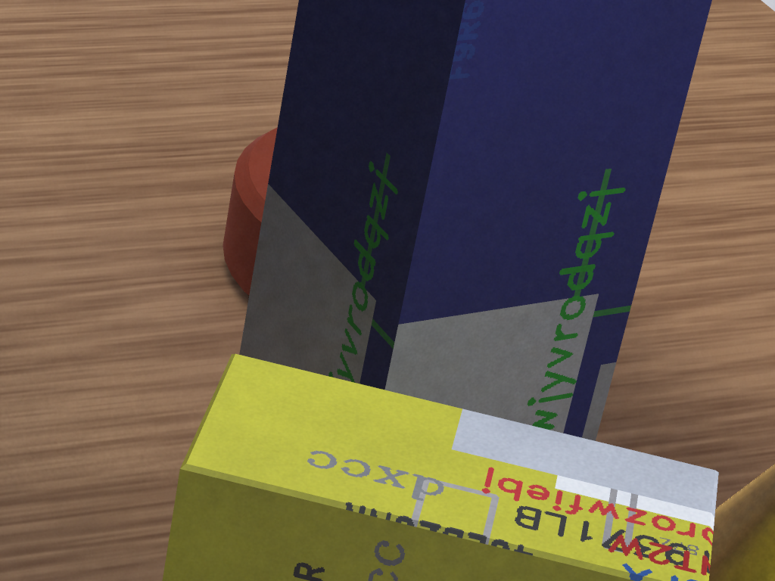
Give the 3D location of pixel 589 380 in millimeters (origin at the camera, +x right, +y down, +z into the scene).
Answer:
(50, 22, 589)

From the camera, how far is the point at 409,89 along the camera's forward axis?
0.53m

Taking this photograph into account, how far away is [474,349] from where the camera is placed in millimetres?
562

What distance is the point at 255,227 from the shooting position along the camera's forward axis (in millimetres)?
741

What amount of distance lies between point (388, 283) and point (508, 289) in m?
0.03

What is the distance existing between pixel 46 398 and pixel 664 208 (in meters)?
0.27

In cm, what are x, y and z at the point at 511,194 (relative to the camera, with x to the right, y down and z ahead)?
(2.8, -2.2, 54.1)

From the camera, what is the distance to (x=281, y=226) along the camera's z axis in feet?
1.93

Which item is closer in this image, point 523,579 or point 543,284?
point 523,579

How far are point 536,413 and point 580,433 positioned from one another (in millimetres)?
18

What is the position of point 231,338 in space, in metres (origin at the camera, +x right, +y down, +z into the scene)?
(-0.048, 0.015, 0.736)

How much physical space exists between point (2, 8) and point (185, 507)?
534 millimetres

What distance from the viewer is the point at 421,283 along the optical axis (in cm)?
54.2

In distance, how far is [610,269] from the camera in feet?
1.87

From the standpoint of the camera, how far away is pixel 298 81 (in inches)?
22.51

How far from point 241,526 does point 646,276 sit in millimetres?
427

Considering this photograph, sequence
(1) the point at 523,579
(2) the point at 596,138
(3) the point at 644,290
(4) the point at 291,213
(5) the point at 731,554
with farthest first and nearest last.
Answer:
(3) the point at 644,290 > (4) the point at 291,213 > (2) the point at 596,138 > (5) the point at 731,554 > (1) the point at 523,579

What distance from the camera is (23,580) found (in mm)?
618

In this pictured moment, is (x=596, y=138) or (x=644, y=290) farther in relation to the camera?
(x=644, y=290)

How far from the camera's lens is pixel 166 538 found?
2.114ft

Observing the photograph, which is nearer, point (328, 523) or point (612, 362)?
point (328, 523)

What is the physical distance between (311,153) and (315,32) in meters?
0.03

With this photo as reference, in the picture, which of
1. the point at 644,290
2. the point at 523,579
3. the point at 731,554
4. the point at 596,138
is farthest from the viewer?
the point at 644,290
